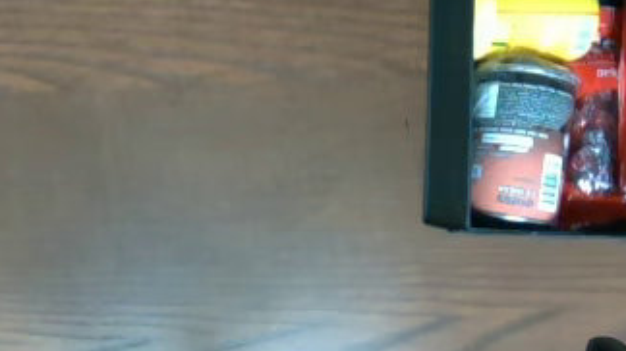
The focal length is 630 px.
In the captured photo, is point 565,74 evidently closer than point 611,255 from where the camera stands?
Yes

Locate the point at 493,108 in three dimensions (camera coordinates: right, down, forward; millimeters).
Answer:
(117, -44, 415)

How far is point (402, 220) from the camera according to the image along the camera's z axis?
47.1cm

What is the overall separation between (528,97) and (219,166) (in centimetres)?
21.7

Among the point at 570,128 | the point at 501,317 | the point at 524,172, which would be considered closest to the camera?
the point at 524,172

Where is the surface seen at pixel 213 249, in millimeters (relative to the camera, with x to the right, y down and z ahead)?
(-72, 54, 456)

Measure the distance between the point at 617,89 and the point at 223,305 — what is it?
0.319 metres

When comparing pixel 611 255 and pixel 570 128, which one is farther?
pixel 611 255

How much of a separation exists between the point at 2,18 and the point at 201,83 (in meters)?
0.153

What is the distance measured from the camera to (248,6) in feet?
1.508

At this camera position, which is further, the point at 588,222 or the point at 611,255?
the point at 611,255

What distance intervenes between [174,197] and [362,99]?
15.6cm

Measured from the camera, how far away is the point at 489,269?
0.478 metres

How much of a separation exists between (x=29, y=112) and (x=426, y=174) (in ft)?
0.961

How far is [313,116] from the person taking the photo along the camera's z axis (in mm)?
464

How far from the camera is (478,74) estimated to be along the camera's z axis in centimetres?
42.7

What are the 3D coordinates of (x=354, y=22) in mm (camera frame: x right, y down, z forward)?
(31, -115, 468)

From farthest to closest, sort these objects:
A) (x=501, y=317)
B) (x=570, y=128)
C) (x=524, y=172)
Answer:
(x=501, y=317), (x=570, y=128), (x=524, y=172)

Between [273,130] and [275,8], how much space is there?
0.091m

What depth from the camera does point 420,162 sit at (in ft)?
1.551

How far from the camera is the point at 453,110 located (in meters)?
0.420

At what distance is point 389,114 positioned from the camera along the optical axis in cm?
47.1

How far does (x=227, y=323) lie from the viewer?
0.456 metres
